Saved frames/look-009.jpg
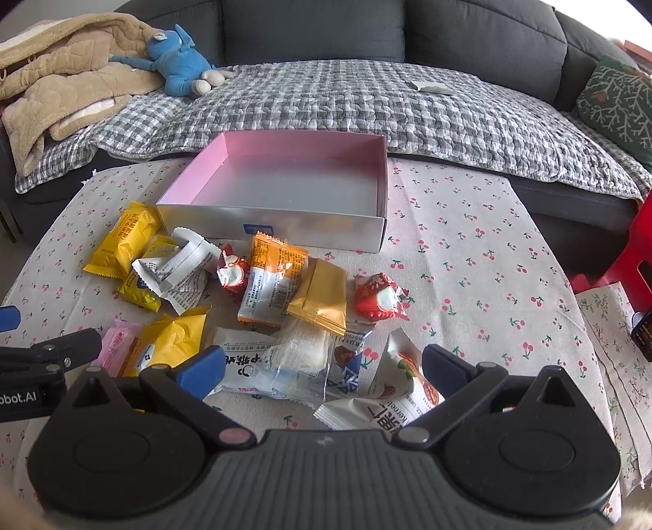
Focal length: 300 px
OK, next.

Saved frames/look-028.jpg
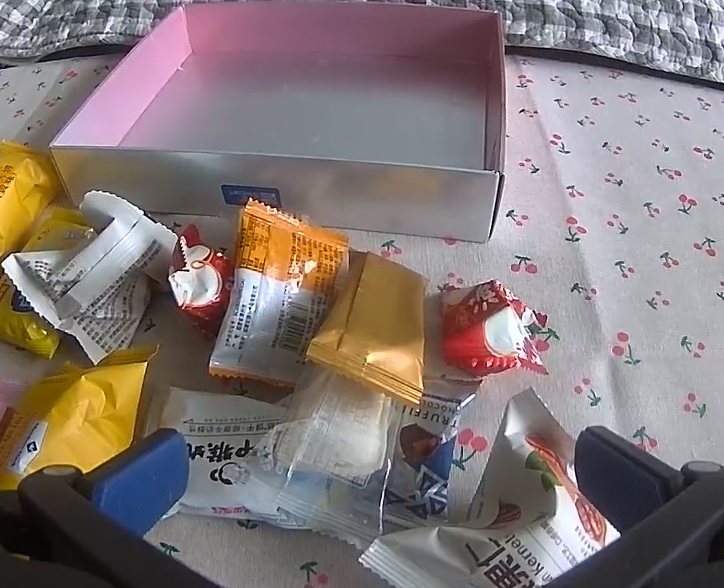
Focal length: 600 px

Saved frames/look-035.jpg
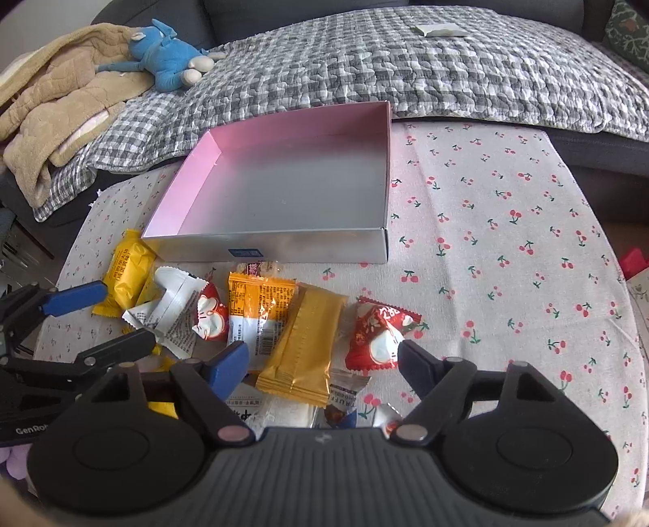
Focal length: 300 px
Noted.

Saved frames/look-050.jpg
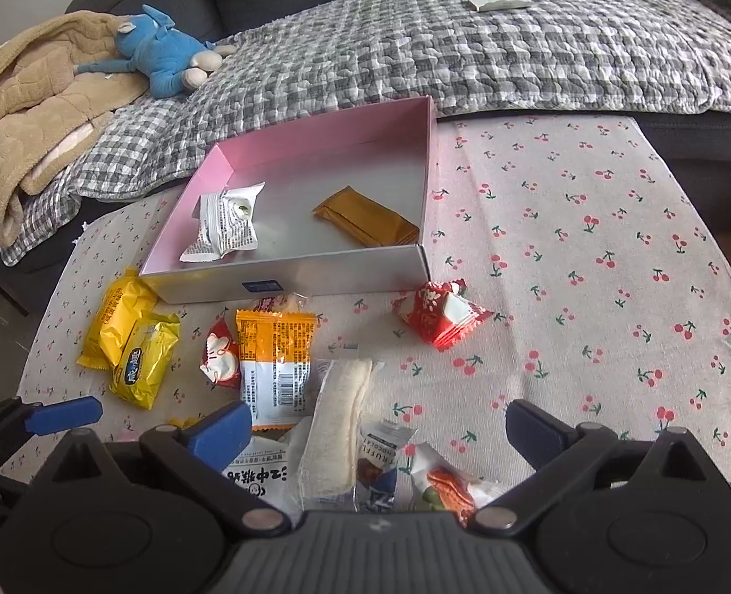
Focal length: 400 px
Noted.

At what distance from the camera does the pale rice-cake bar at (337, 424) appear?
21.0 centimetres.
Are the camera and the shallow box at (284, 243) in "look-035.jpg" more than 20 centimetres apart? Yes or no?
Yes.
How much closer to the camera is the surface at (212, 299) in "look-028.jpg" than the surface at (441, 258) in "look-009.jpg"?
6.4 centimetres.
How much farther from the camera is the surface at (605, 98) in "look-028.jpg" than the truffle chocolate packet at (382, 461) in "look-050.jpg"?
20.5 centimetres.
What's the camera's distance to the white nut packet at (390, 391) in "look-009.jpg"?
18.5 centimetres.
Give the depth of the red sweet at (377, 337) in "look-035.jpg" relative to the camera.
18.2 centimetres.
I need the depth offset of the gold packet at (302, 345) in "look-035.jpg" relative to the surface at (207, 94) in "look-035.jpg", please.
-24.1 centimetres.
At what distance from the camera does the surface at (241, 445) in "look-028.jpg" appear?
21.8 centimetres.
